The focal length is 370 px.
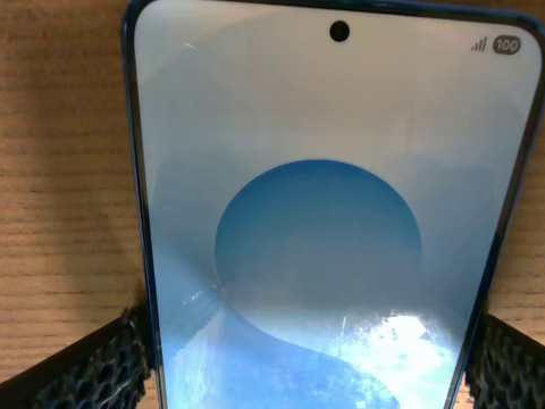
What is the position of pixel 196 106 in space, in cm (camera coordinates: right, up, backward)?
(-1.5, 1.9, -7.5)

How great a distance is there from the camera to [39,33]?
76 mm

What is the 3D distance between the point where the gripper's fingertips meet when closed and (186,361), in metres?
0.032

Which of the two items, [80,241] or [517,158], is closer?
[517,158]

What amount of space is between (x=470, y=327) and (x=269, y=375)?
52 millimetres

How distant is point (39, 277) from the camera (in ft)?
0.321

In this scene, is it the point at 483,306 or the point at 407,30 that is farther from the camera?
the point at 483,306

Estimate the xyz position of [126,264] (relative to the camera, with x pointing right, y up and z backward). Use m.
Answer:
(-0.035, -0.015, -0.093)

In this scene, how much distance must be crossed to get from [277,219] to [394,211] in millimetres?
25

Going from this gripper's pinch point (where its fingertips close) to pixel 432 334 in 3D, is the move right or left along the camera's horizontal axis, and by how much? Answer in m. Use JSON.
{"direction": "right", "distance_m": 0.030}

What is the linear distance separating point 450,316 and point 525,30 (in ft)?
0.210

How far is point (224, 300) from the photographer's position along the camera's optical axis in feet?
0.294

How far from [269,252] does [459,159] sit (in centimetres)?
4.5

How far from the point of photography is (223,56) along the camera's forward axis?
7.0cm

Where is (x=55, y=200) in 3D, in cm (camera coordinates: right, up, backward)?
(-4.9, 0.1, -8.9)

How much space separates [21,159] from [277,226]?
58mm

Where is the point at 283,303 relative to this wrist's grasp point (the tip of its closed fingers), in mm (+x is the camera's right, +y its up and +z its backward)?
(-6, 10, 7)

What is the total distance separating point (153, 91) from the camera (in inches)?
2.94

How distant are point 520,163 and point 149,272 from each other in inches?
3.43

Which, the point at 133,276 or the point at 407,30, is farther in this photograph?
the point at 133,276

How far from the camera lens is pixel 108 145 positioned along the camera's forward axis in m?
0.083

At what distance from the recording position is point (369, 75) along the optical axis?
0.224 ft

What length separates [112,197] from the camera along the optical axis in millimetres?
87

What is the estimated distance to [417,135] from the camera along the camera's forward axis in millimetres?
71
